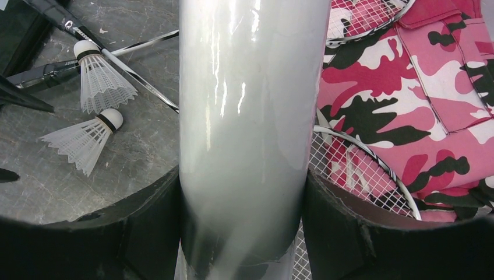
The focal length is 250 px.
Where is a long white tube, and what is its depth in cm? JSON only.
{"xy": [253, 41], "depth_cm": 8.5}
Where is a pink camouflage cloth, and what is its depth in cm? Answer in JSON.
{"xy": [407, 86], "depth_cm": 31.7}
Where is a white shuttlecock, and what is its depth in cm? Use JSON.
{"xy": [79, 140], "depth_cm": 30.6}
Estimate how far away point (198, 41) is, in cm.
9.1
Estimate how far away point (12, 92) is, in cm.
20.5
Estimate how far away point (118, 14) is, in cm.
34.9
